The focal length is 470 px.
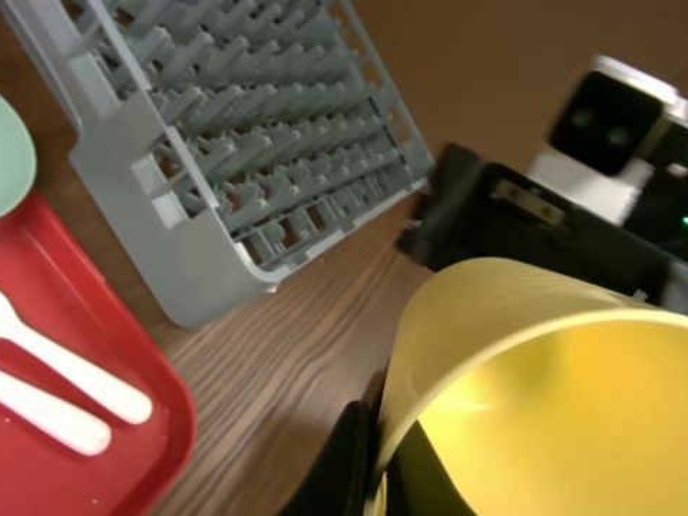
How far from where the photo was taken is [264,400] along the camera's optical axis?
438 mm

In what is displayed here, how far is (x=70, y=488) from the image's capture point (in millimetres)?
298

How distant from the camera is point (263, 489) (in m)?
0.40

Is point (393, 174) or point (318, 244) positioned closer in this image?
point (318, 244)

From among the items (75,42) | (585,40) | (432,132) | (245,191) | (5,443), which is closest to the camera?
(5,443)

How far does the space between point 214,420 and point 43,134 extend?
0.866ft

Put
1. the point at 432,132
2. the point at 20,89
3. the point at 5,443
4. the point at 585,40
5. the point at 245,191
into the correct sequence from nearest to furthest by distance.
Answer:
the point at 5,443, the point at 20,89, the point at 245,191, the point at 585,40, the point at 432,132

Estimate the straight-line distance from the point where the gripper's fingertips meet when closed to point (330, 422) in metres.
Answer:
0.42

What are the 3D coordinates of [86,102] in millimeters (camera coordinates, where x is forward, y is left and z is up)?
(360, 191, 116)

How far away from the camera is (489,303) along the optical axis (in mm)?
84

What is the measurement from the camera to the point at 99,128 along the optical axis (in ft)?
1.19

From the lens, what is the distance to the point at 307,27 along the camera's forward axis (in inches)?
25.15

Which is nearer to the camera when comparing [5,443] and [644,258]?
[644,258]

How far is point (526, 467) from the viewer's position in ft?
0.41

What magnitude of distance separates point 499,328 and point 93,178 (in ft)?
1.27

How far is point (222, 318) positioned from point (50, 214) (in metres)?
0.16

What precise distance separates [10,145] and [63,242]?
70mm

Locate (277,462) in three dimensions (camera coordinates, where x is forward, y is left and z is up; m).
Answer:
(0.422, 0.059, -0.184)

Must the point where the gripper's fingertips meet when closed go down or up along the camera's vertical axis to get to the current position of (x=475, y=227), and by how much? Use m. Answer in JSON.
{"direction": "up", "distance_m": 0.052}

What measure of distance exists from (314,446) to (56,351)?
0.25 meters

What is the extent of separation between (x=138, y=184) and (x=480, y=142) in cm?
65.9

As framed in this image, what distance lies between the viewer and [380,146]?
0.75 metres

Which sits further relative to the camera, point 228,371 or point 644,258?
point 228,371

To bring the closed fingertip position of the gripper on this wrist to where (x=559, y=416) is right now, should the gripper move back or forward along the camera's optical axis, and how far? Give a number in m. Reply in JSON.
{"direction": "forward", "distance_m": 0.032}

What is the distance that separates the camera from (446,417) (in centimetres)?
13.8

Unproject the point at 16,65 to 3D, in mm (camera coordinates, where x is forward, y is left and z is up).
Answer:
(384, 256, 152)

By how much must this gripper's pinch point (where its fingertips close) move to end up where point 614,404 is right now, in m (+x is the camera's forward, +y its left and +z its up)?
(0.019, -0.063, -0.004)
